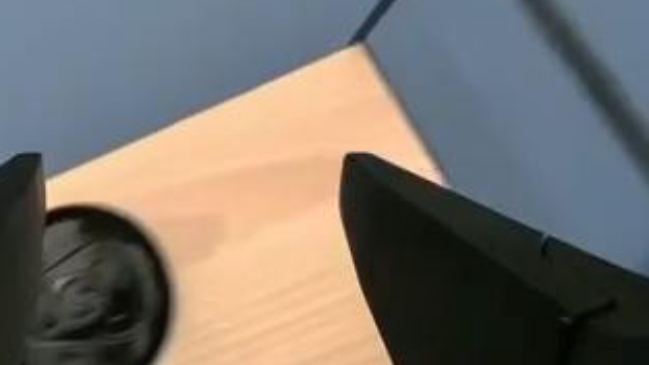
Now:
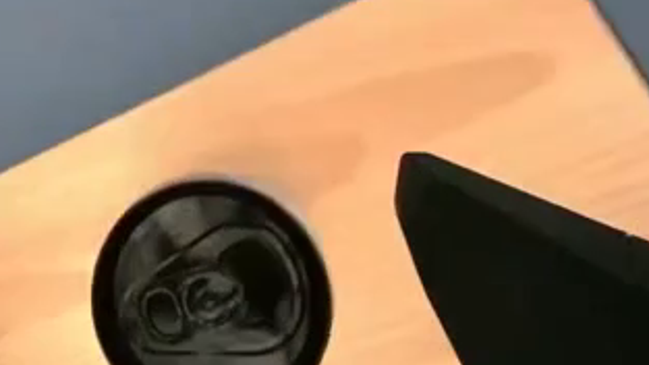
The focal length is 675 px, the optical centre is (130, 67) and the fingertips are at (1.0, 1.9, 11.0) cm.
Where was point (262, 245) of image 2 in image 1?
[126, 268]
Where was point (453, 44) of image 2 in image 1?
[296, 143]
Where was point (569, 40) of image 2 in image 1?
[386, 144]
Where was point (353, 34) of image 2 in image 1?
[220, 131]
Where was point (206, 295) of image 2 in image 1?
[77, 295]
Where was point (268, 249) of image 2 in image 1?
[131, 272]
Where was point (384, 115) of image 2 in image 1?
[240, 201]
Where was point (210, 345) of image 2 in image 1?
[73, 336]
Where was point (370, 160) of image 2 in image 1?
[229, 238]
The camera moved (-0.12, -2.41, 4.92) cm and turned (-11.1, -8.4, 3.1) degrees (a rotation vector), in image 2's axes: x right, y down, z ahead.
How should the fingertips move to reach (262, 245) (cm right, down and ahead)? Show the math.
Same point in image 1: (126, 268)
Lens distortion: small
Without the rotation = (126, 268) rotated by (11.1, 8.4, -3.1) degrees = (231, 130)
Disparity in y = 130 - 245 = -115 px
Pixels from centre = 130 - 67 = 63 px
Depth = (focal length × move down - pixels from centre × move ahead) / disparity = (675 × (-2.41) - 63 × 4.92) / (-115) = (-1626.75 - 309.96) / (-115) = -1936.71 / (-115) = 16.8 cm
Right of the camera = (x - centre x) × depth / focal length = (262 - 130) × 16.8 / 675 = 3.3 cm
Down from the camera = (y - centre y) × depth / focal length = (245 - 67) × 16.8 / 675 = 4.4 cm
From the fingertips = (right, down, depth) - fingertips = (3.3, 4.4, 16.8) - (1.0, 1.9, 11.0) = (2.3, 2.5, 5.8) cm
Would the fingertips close on that exact spot? no
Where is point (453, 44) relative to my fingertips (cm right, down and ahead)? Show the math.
Same point in image 1: (296, 143)
Lens distortion: small
Without the rotation = (296, 143) rotated by (11.1, 8.4, -3.1) degrees = (406, 0)
Disparity in x = 406 - 453 = -47 px
Pixels from centre = 406 - 130 = 276 px
Depth = (focal length × move right - pixels from centre × move ahead) / disparity = (675 × (-0.12) - 276 × 4.92) / (-47) = (-81 - 1357.92) / (-47) = -1438.92 / (-47) = 30.6 cm
Right of the camera ≈ 14.8 cm
Down from the camera ≈ -1.0 cm
From the fingertips = (right, down, depth) - fingertips = (14.8, -1.0, 30.6) - (1.0, 1.9, 11.0) = (13.8, -2.9, 19.6) cm
Would the fingertips close on that exact spot? no
